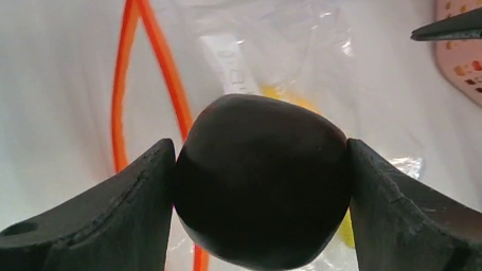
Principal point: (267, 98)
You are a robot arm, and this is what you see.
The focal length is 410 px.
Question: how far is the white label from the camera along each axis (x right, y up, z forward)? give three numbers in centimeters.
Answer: -3.2, 3.3, 28.1

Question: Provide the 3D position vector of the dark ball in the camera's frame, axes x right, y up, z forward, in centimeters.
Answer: -0.2, -2.6, 12.1

